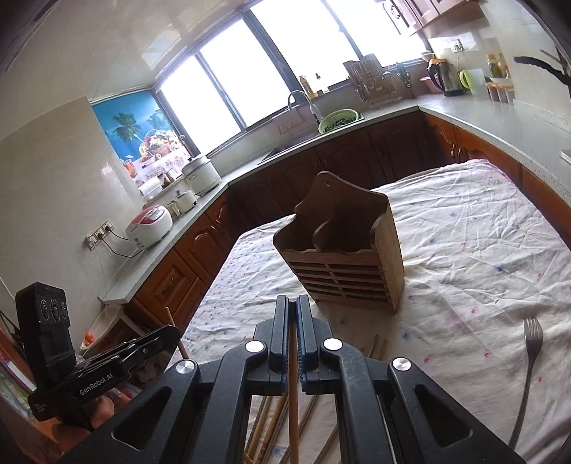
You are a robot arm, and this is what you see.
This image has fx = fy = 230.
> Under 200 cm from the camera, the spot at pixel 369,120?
yes
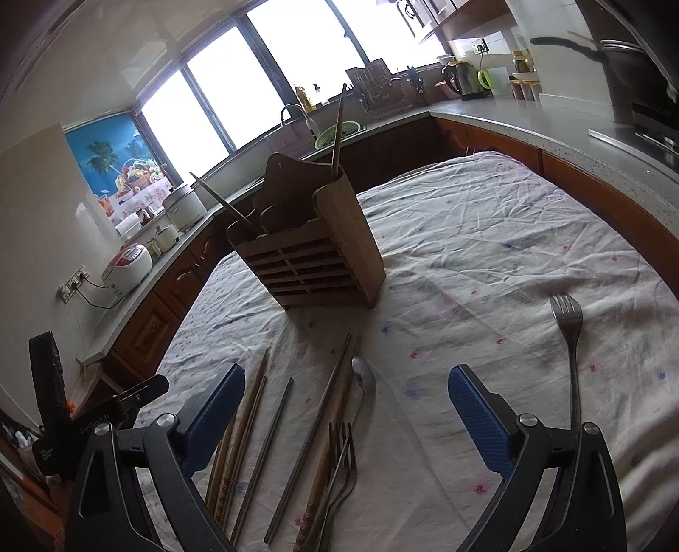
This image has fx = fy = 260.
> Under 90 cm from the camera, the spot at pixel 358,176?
no
